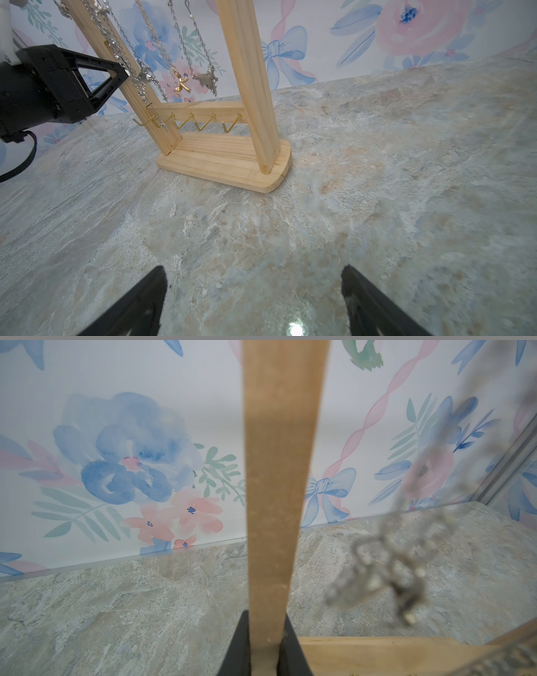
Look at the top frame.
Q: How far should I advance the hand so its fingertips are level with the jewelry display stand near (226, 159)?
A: ~0.213m
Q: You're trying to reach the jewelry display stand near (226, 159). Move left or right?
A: left
